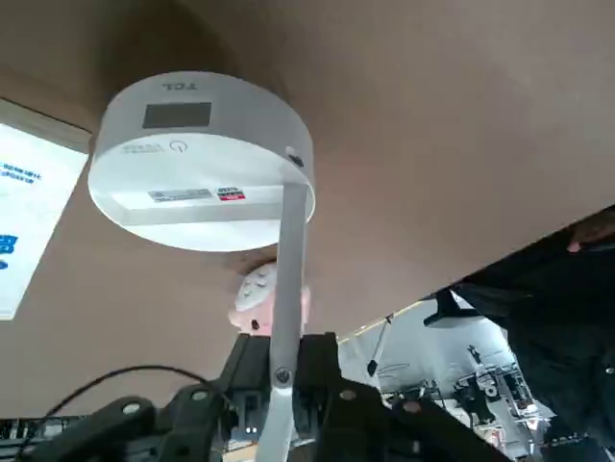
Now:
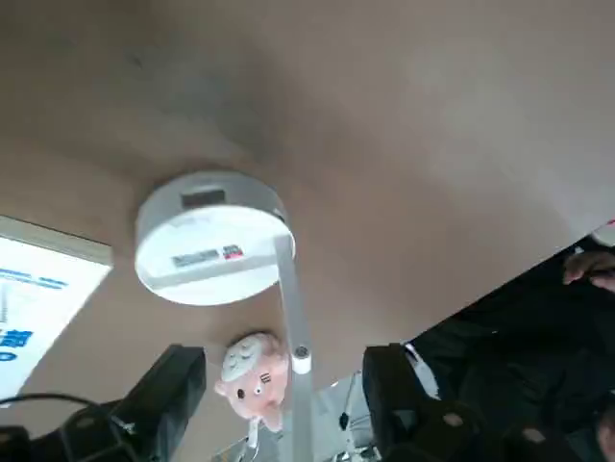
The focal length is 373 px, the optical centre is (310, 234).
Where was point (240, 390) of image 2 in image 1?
[254, 321]
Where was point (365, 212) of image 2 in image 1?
[411, 105]
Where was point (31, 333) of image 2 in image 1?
[15, 238]
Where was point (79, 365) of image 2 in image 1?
[83, 283]
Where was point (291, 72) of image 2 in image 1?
out of view
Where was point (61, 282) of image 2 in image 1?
[32, 173]
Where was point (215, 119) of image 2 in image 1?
out of view
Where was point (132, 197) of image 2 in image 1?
[104, 59]
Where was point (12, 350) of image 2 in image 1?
[1, 258]
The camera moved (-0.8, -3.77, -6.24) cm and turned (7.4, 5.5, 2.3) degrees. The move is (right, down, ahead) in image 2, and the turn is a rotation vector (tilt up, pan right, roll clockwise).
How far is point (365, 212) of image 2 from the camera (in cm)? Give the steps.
In image 1: (411, 105)
Lens distortion: small
With the camera's turn undone = (411, 105) rotated by (-7.4, -5.5, -2.3) degrees = (367, 156)
Shift in y = 156 - 212 = -56 px
Pixels from centre = 156 - 234 = -78 px
Depth = (focal length · move down - pixels from centre · move ahead) / shift = (373 · (-3.77) - (-78) · (-6.24)) / (-56) = (-1406.21 - 486.72) / (-56) = -1892.93 / (-56) = 33.8 cm
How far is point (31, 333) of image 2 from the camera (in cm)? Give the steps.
In image 1: (15, 238)
Lens distortion: small
With the camera's turn undone = (15, 238) rotated by (-7.4, -5.5, -2.3) degrees = (-51, 303)
Shift in x = -51 - 31 = -82 px
Pixels from centre = -51 - 310 = -361 px
Depth = (focal length · move right - pixels from centre · move ahead) / shift = (373 · (-0.8) - (-361) · (-6.24)) / (-82) = (-298.4 - 2252.64) / (-82) = -2551.04 / (-82) = 31.1 cm
